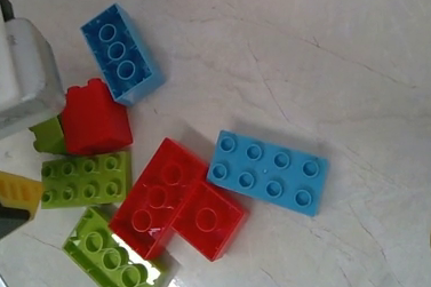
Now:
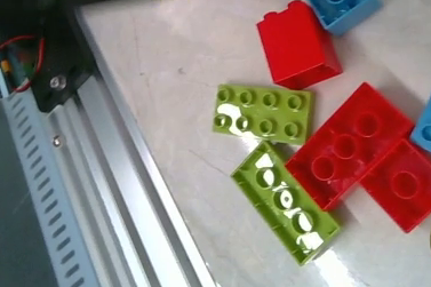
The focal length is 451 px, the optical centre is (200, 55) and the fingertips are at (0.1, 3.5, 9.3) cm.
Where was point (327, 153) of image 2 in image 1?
[143, 206]
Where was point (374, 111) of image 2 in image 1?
[176, 161]
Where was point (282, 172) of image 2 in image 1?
[108, 232]
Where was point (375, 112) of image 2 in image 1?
[177, 162]
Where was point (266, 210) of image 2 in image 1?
[99, 274]
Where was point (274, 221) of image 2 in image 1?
[107, 282]
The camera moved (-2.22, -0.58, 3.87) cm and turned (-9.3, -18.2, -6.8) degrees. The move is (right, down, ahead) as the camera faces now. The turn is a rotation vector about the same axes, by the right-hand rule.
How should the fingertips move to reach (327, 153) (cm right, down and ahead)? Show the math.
Match in image 1: (143, 206)
Lens distortion: small
With the camera's turn undone = (143, 206) rotated by (9.3, 18.2, 6.8) degrees = (274, 129)
Shift in x = 274 - 327 = -53 px
Pixels from centre = 274 - 200 = 74 px
Depth = (focal length × move right - pixels from centre × move ahead) / shift = (451 × (-2.22) - 74 × 3.87) / (-53) = (-1001.22 - 286.38) / (-53) = -1287.6 / (-53) = 24.3 cm
Right of the camera = (x - centre x) × depth / focal length = (327 - 200) × 24.3 / 451 = 6.8 cm
Down from the camera = (y - centre y) × depth / focal length = (153 - 55) × 24.3 / 451 = 5.3 cm
Offset = (right, down, depth) - fingertips = (6.8, 5.3, 24.3) - (0.1, 3.5, 9.3) = (6.7, 1.8, 15.0) cm
Between the fingers? no
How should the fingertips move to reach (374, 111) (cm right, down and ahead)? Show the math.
Match in image 1: (176, 161)
Lens distortion: small
With the camera's turn undone = (176, 161) rotated by (9.3, 18.2, 6.8) degrees = (313, 93)
Shift in x = 313 - 374 = -61 px
Pixels from centre = 313 - 200 = 113 px
Depth = (focal length × move right - pixels from centre × move ahead) / shift = (451 × (-2.22) - 113 × 3.87) / (-61) = (-1001.22 - 437.31) / (-61) = -1438.53 / (-61) = 23.6 cm
Right of the camera = (x - centre x) × depth / focal length = (374 - 200) × 23.6 / 451 = 9.1 cm
Down from the camera = (y - centre y) × depth / focal length = (111 - 55) × 23.6 / 451 = 2.9 cm
Offset = (right, down, depth) - fingertips = (9.1, 2.9, 23.6) - (0.1, 3.5, 9.3) = (9.0, -0.6, 14.3) cm
Between the fingers? no
